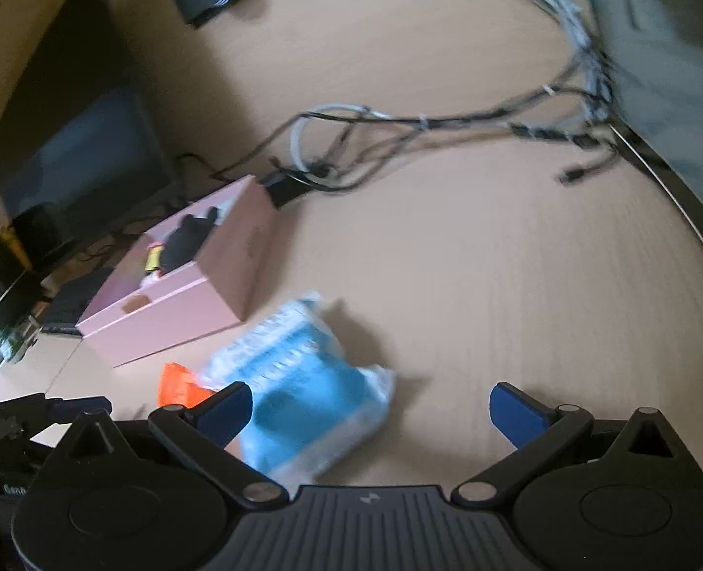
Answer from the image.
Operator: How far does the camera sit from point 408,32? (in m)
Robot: about 0.356m
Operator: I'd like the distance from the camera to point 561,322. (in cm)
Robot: about 17.7cm
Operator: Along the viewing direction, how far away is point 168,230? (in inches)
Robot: about 18.0in
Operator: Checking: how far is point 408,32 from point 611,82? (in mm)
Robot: about 237mm
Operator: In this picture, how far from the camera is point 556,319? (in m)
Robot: about 0.179m
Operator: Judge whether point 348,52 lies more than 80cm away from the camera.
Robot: nope
